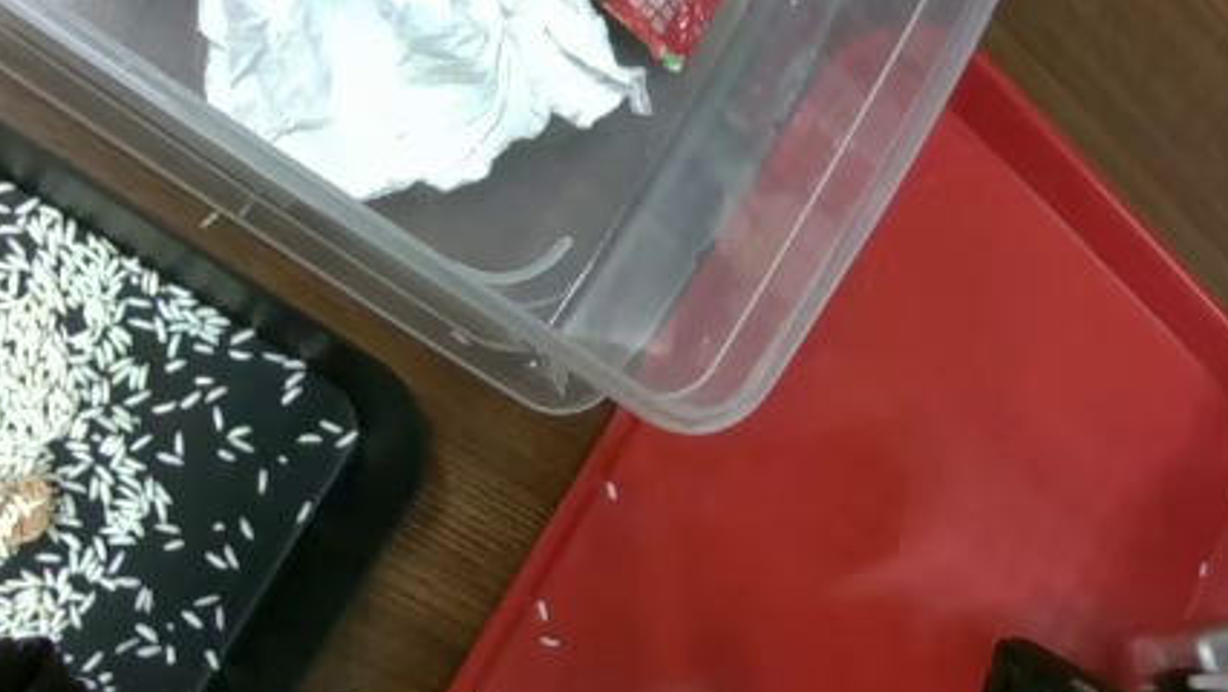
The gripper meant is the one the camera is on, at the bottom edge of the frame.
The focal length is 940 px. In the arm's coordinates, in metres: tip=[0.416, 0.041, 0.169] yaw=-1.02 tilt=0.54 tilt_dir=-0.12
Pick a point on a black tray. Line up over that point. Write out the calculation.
Black tray: at (321, 511)
Where the gripper would land: (306, 450)
Offset right in the image ~ 0.004 m
Offset up in the image ~ -0.018 m
Image right, in the arm's axes = (cos(yaw), sin(yaw)) = (cos(-1.02), sin(-1.02)) = (0.523, -0.852)
Image up, in the arm's axes = (-sin(yaw), cos(yaw)) = (0.852, 0.523)
Move = offset right * image right + offset up * image up = 0.004 * (0.523, -0.852) + (-0.018) * (0.852, 0.523) = (-0.013, -0.013) m
Target = tip + move = (0.416, 0.041) + (-0.013, -0.013) = (0.403, 0.028) m
Distance to move = sqrt((-0.013)**2 + (-0.013)**2) = 0.018 m
Already lined up (within 0.02 m)? 0.018 < 0.02, so yes
